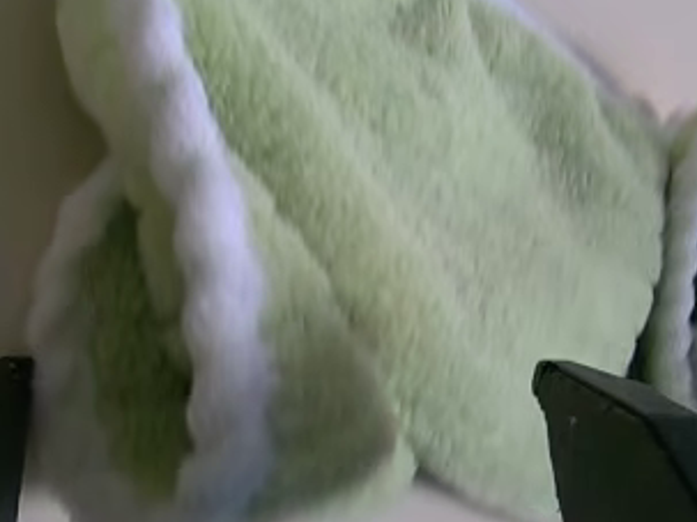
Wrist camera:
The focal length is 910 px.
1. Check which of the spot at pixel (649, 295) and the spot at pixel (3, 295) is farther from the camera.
the spot at pixel (649, 295)
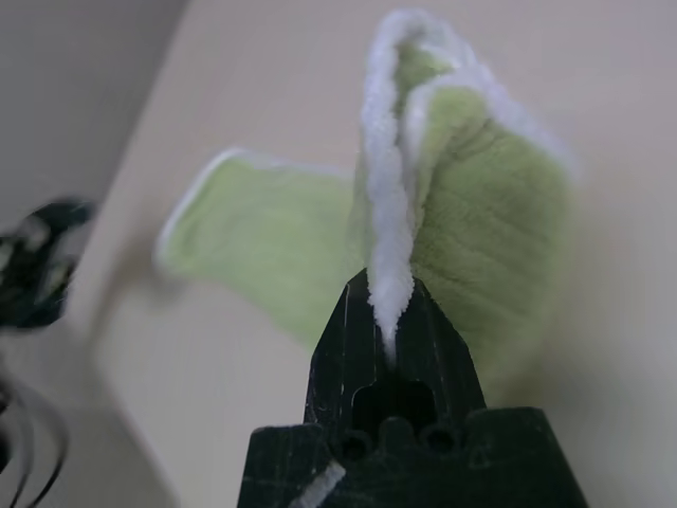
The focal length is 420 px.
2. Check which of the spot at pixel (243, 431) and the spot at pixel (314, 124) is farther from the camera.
the spot at pixel (314, 124)
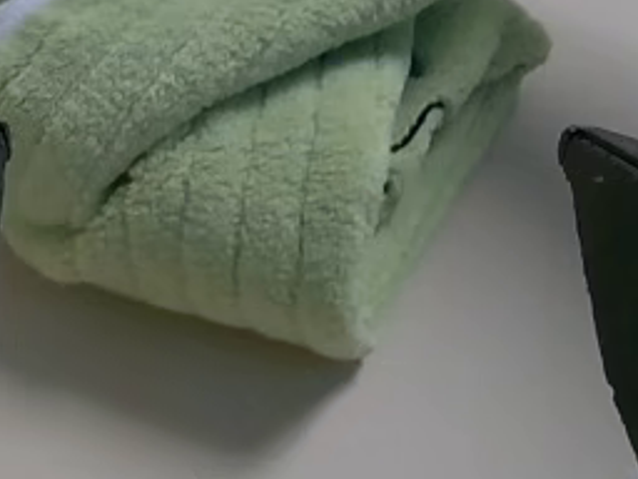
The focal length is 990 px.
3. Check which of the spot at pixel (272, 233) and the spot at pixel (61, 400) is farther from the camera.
the spot at pixel (61, 400)
